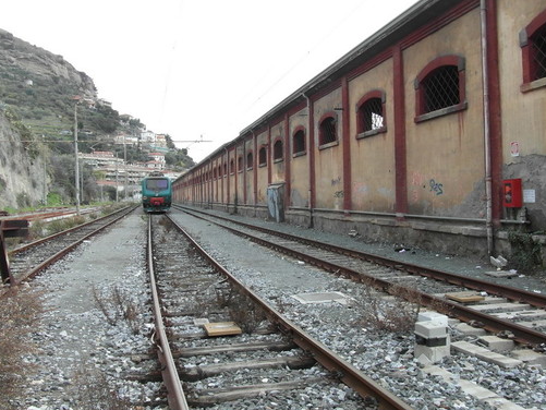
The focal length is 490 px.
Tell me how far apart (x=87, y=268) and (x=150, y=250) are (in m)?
2.66

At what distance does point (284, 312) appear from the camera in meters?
6.44

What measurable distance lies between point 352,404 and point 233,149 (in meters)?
34.8

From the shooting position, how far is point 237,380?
13.8ft

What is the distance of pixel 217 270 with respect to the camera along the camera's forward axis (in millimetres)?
9938

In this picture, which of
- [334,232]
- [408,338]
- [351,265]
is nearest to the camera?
[408,338]

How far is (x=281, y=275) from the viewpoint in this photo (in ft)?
31.9

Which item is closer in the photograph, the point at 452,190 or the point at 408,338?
the point at 408,338

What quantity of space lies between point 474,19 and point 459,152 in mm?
2968

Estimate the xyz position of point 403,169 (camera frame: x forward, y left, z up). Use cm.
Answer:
(1357, -366, 100)

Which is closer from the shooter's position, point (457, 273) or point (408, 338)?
point (408, 338)

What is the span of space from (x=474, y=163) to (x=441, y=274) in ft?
11.6

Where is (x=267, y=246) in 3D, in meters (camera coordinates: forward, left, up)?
(14.54, 0.15, -1.22)

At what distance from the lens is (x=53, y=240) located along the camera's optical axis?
693 inches

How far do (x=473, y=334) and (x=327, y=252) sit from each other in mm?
7726

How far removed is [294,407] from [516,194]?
24.1 ft

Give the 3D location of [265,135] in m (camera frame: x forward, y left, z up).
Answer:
(28.69, 0.43, 4.08)

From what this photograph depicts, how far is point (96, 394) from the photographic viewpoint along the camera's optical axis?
371 centimetres

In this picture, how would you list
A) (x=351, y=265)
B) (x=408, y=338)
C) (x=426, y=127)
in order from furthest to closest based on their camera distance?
(x=426, y=127) → (x=351, y=265) → (x=408, y=338)

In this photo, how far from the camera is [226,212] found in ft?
133

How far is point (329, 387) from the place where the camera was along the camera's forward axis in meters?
3.93

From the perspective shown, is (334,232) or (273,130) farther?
(273,130)

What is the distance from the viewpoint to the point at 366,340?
17.2 feet
